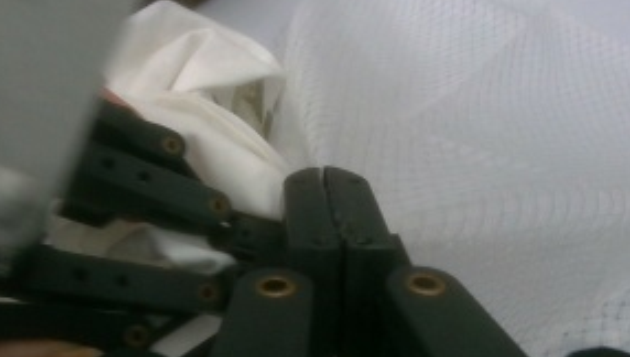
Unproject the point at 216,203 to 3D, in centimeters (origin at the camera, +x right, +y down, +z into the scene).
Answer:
(-2.9, 0.7, 13.8)

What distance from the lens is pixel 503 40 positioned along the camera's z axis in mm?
311

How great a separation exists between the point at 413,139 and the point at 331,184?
0.588ft

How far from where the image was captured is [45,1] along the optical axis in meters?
0.067

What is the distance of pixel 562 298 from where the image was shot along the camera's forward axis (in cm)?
22.4

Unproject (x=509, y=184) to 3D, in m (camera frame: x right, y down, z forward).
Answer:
(0.100, 0.003, 0.256)

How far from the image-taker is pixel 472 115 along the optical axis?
282 mm

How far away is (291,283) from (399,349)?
0.056 ft

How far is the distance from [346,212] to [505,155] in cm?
20.4

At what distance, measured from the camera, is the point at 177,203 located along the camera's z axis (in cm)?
12.2

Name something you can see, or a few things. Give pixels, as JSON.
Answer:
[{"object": "mesh", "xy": [525, 164]}]

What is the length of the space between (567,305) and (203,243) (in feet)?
0.566

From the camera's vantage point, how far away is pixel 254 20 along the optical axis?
327 mm

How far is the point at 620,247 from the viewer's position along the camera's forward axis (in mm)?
237

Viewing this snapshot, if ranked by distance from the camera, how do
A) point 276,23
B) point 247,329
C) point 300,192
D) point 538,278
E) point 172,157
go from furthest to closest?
point 276,23
point 538,278
point 172,157
point 300,192
point 247,329

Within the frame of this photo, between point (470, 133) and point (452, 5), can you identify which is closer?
point (470, 133)

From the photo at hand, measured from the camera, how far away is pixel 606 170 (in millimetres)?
261

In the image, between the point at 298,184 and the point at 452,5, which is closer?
the point at 298,184
